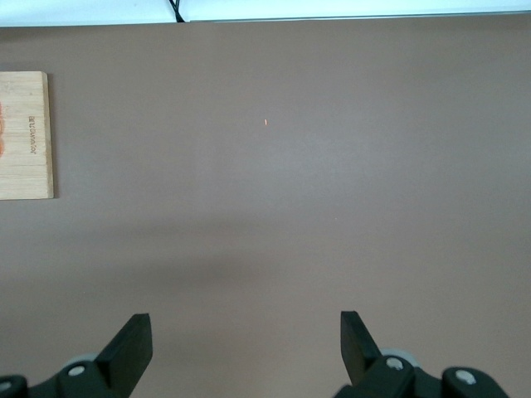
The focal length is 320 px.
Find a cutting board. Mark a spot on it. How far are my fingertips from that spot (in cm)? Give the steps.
Where the fingertips would meet: at (246, 317), depth ≈ 16.4 cm
Cutting board: at (26, 176), depth ≈ 59.8 cm
Forward = object depth - fingertip depth = 59.8 - 16.4 = 43.4 cm
Right of the fingertips ≈ -44.2 cm
Down from the fingertips ≈ -10.5 cm
Straight-line distance = sqrt(forward^2 + right^2 + down^2) = sqrt(43.4^2 + (-44.2)^2 + (-10.5)^2) = 62.8 cm
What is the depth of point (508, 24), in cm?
61.1
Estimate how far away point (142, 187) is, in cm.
62.0
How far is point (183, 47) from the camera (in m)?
0.608
